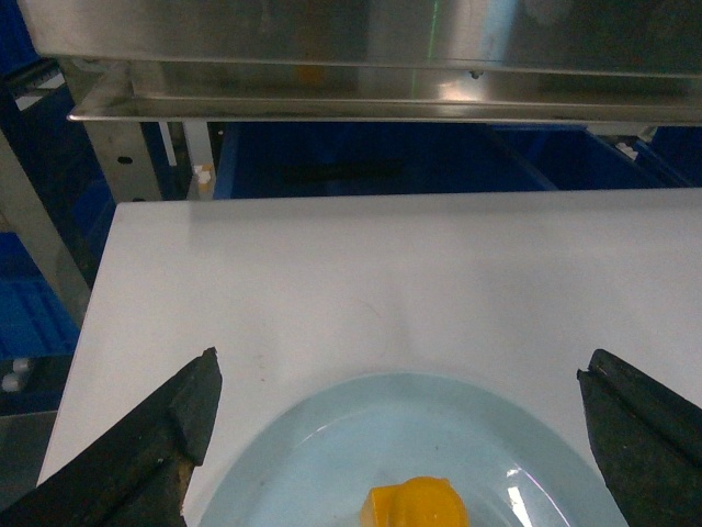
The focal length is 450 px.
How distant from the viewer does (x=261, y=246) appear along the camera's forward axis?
29.1 cm

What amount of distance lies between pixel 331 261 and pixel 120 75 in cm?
16.1

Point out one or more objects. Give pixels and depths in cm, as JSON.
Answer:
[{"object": "yellow block", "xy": [417, 504], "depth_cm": 14.1}]

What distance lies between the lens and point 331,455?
200 mm

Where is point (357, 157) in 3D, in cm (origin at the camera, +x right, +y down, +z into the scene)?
(-0.4, -21.4, 81.8)

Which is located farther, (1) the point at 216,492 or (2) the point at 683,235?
(2) the point at 683,235

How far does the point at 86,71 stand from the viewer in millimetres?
311

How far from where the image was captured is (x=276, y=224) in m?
0.31

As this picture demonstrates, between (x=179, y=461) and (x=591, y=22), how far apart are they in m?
0.28

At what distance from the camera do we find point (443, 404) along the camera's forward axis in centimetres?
21.6

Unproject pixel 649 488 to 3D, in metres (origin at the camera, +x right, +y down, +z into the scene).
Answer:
(0.053, 0.039, 0.080)

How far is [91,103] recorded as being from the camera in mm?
246

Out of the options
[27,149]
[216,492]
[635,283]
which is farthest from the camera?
[27,149]

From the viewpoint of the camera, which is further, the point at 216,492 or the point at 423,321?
the point at 423,321

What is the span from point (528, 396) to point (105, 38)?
0.896 feet

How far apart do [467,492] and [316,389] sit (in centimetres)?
8.5

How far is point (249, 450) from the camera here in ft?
0.61

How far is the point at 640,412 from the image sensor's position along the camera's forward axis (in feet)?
0.28
